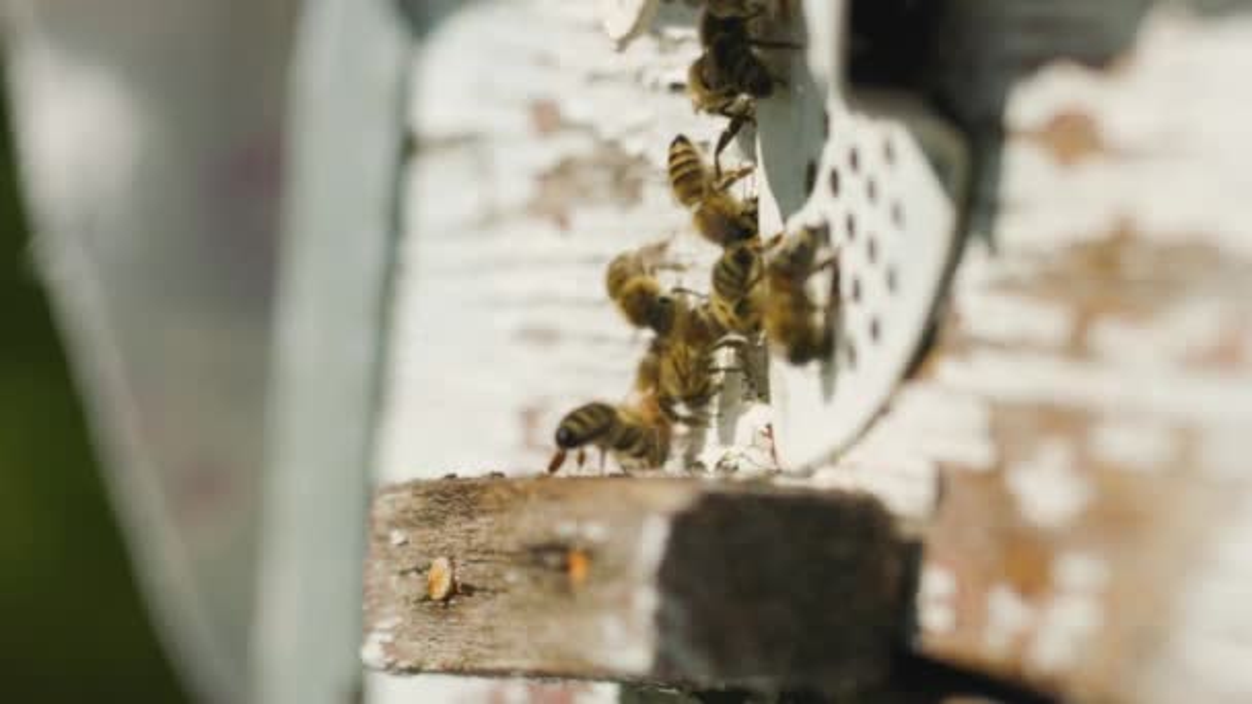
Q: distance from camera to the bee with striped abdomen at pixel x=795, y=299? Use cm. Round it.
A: I'd estimate 28 centimeters.
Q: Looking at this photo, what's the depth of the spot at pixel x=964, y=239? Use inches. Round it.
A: 10 inches from the camera.
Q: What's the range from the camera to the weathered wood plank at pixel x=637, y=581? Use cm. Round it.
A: Close to 24 centimeters.
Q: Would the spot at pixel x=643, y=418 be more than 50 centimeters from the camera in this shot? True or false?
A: False.
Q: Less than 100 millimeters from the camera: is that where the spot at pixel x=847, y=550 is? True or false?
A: False.
